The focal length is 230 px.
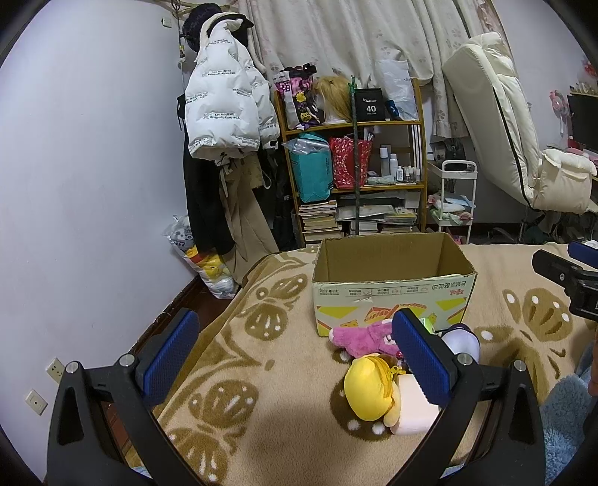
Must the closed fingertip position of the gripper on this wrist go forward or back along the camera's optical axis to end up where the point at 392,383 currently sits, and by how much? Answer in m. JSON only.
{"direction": "forward", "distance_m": 0.073}

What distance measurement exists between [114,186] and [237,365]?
36.33 inches

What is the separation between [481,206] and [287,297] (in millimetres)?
1500

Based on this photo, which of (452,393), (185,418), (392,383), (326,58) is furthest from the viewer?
(326,58)

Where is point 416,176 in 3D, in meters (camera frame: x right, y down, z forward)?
(0.627, -0.349, 1.049)

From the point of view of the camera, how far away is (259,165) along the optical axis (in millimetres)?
1108

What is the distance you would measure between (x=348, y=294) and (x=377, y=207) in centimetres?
95.9

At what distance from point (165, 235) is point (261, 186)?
55.4cm

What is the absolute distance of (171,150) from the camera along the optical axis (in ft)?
3.41

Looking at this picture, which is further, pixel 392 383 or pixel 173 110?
pixel 173 110

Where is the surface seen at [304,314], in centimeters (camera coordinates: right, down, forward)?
(1.6, 13.4, 42.3)

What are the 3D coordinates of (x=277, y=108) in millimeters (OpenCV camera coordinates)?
(-86, -632, 951)

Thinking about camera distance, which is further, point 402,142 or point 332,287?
point 402,142

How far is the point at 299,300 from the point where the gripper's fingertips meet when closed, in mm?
344

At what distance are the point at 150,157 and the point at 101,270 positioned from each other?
22.97 inches

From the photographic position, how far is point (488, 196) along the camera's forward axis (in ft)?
3.68

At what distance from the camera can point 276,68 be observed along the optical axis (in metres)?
1.00

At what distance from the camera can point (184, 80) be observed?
103.8cm

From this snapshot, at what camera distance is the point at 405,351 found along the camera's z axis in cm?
8.6

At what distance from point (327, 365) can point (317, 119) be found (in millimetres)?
1058

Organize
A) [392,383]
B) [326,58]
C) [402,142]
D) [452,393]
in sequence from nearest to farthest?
[452,393] → [392,383] → [326,58] → [402,142]

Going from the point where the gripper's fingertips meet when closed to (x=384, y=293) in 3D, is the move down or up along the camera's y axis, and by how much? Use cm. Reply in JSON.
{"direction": "down", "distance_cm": 3.2}

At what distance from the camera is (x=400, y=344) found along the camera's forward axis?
9.3 cm

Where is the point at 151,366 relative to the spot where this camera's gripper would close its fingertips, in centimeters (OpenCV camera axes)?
(-4.9, 0.7, -7.1)

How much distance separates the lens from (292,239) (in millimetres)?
1296

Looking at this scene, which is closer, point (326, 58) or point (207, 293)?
point (326, 58)

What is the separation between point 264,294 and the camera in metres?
0.51
